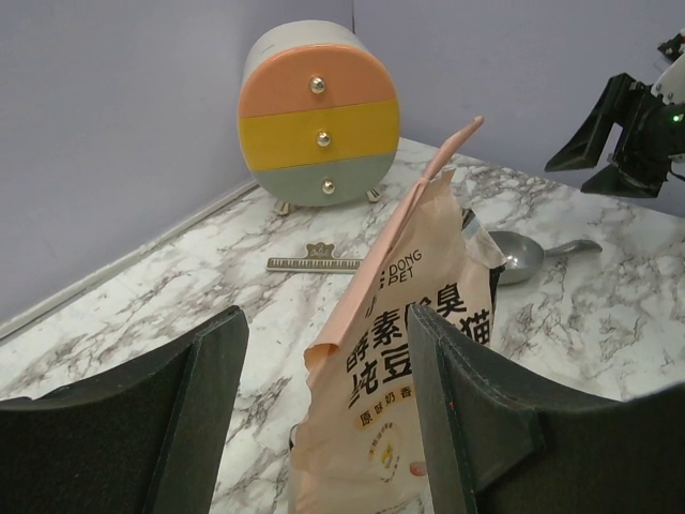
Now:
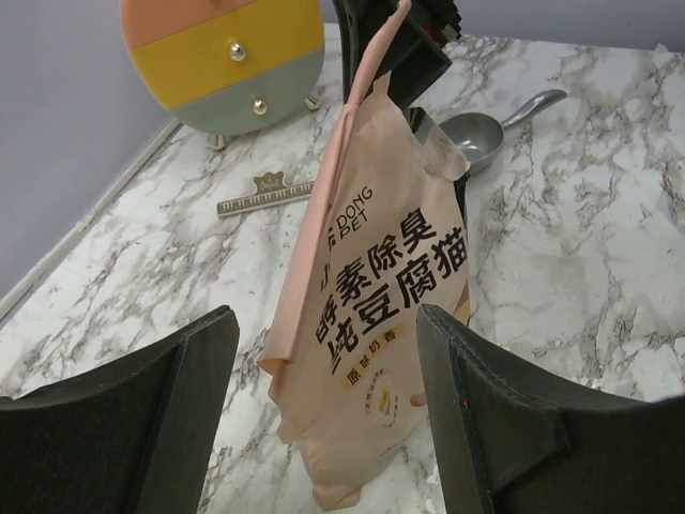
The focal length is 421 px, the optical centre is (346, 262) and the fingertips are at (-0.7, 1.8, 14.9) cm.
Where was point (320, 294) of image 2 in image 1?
[363, 320]
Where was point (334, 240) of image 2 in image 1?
[383, 283]
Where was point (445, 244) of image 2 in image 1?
[472, 322]
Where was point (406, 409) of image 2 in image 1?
[404, 473]
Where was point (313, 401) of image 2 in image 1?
[328, 422]
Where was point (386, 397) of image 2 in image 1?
[390, 452]
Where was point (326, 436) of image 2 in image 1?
[329, 466]
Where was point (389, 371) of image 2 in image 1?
[397, 427]
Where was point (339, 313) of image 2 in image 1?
[369, 353]
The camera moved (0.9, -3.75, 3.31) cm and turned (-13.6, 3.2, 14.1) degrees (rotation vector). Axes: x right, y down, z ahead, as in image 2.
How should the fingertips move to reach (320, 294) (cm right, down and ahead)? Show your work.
In image 1: (363, 320)
Lens distortion: small
Corrected for the turn = (363, 320) rotated by (13.6, -3.2, -14.1) degrees = (341, 218)
Disparity in y = 218 − 294 = -76 px
Pixels from centre = 218 − 262 = -44 px
Depth = (focal length × move down − pixels from centre × move ahead) ÷ disparity = (421 × (-3.75) − (-44) × 3.31) ÷ (-76) = (-1578.75 − (-145.64)) ÷ (-76) = -1433.11 ÷ (-76) = 18.9 cm
Right of the camera = (x − centre x) × depth ÷ focal length = (320 − 346) × 18.9 ÷ 421 = -1.2 cm
Down from the camera = (y − centre y) × depth ÷ focal length = (294 − 262) × 18.9 ÷ 421 = 1.4 cm
Offset = (right, down, depth) − fingertips = (-1.2, 1.4, 18.9) − (-0.7, 1.8, 14.9) = (-0.5, -0.4, 4.0) cm
Between the fingers? no
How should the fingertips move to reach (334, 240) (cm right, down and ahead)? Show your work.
In image 1: (383, 283)
Lens distortion: small
Corrected for the turn = (383, 283) rotated by (13.6, -3.2, -14.1) degrees = (352, 176)
Disparity in y = 176 − 240 = -64 px
Pixels from centre = 176 − 262 = -86 px
Depth = (focal length × move down − pixels from centre × move ahead) ÷ disparity = (421 × (-3.75) − (-86) × 3.31) ÷ (-64) = (-1578.75 − (-284.66)) ÷ (-64) = -1294.09 ÷ (-64) = 20.2 cm
Right of the camera = (x − centre x) × depth ÷ focal length = (334 − 346) × 20.2 ÷ 421 = -0.6 cm
Down from the camera = (y − centre y) × depth ÷ focal length = (240 − 262) × 20.2 ÷ 421 = -1.1 cm
Offset = (right, down, depth) − fingertips = (-0.6, -1.1, 20.2) − (-0.7, 1.8, 14.9) = (0.1, -2.9, 5.3) cm
Between the fingers? no
